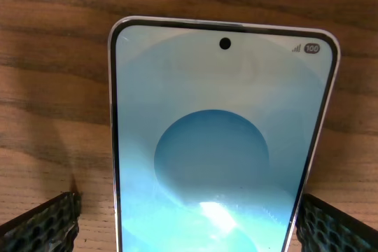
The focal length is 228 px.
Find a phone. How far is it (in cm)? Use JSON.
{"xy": [222, 141], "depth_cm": 8.1}
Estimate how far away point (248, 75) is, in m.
0.075
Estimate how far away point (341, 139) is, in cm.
8.6
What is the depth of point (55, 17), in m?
0.072
